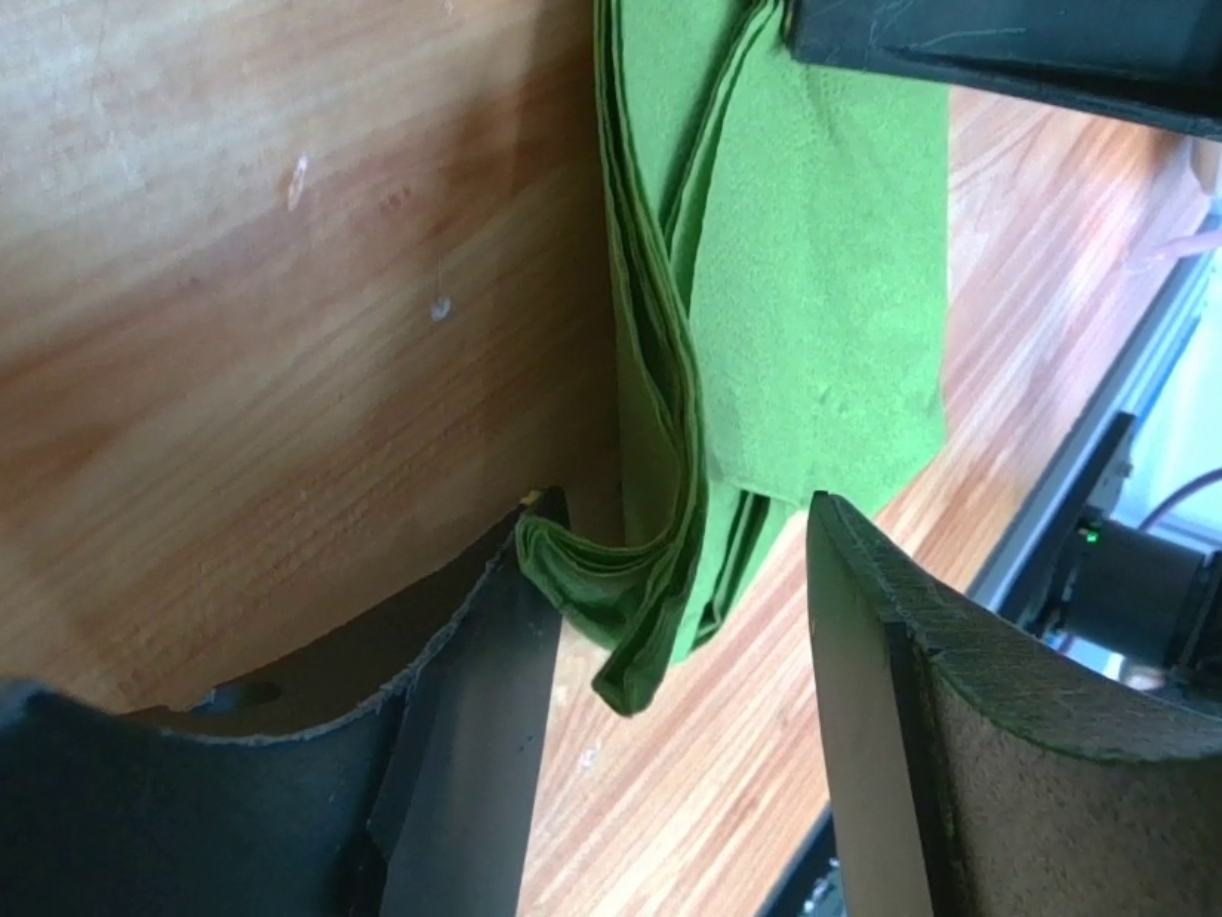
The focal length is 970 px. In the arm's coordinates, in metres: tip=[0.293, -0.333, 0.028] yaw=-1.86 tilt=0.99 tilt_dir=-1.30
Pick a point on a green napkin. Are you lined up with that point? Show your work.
Green napkin: pixel (770, 156)
Going straight down, the gripper lands at: (658, 504)
Error right in the image ≈ 0.038 m
Error up in the image ≈ 0.049 m
Image right, in the arm's axes = (cos(yaw), sin(yaw)) = (cos(-1.86), sin(-1.86)) = (-0.285, -0.958)
Image up, in the arm's axes = (-sin(yaw), cos(yaw)) = (0.958, -0.285)
Move = error right × image right + error up × image up = 0.038 × (-0.285, -0.958) + 0.049 × (0.958, -0.285) = (0.036, -0.050) m
Goal = tip + move = (0.293, -0.333) + (0.036, -0.050) = (0.329, -0.383) m
Length of the move = √(0.036² + (-0.050)²) = 0.062 m
Lined up (within 0.02 m)? 0.062 ≥ 0.02, so no
